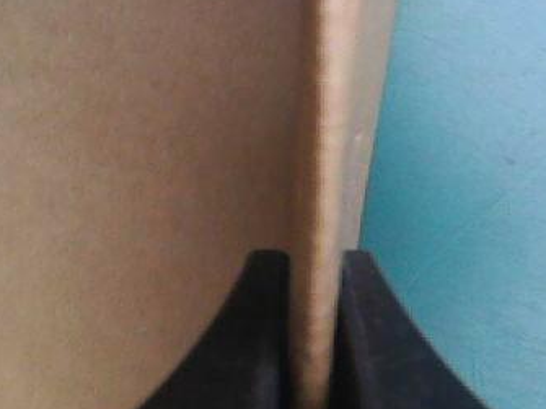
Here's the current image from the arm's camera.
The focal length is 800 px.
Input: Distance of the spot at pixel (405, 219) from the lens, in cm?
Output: approximately 21.1 centimetres
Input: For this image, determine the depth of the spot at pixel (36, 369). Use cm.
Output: approximately 21.6 centimetres
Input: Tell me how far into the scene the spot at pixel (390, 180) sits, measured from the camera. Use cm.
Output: approximately 21.0 centimetres
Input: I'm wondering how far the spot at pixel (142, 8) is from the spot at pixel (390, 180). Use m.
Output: approximately 0.077 metres
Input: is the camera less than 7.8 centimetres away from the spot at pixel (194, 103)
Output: no
